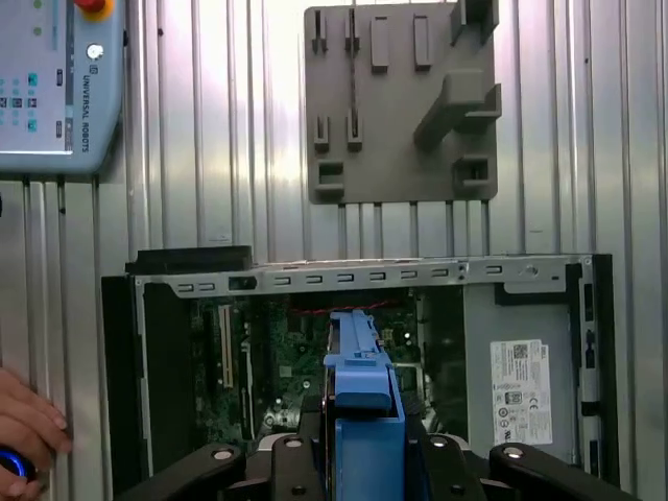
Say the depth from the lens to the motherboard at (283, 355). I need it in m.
0.447m
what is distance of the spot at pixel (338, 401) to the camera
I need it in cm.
13.0cm
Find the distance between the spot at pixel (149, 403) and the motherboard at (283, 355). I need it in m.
0.168m
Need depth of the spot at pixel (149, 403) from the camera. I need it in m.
0.299m
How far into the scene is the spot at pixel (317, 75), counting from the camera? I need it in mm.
457mm
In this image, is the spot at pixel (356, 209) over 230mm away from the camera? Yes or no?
Yes
